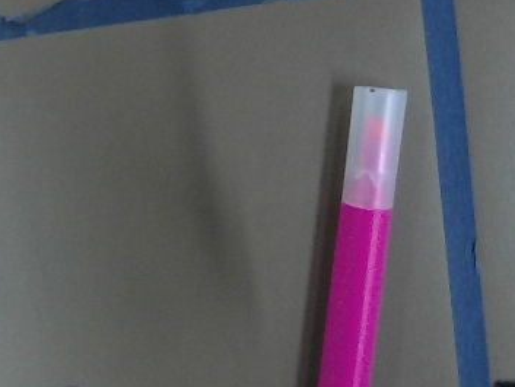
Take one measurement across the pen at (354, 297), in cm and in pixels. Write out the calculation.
True size ≈ 1.5 cm
Endpoints: (330, 294), (380, 301)
Apparent size = √((380 - 330)² + (301 - 294)²) = 50 px
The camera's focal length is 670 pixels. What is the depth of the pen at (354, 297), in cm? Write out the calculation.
Depth = focal length × true size / apparent size = 670 × 1.5 / 50 = 20.1 cm
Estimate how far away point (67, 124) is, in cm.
21.1
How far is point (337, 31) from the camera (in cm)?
20.6
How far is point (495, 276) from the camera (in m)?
0.21
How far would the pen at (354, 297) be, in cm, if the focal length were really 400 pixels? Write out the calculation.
Depth = focal length × true size / apparent size = 400 × 1.5 / 50 = 12.0 cm
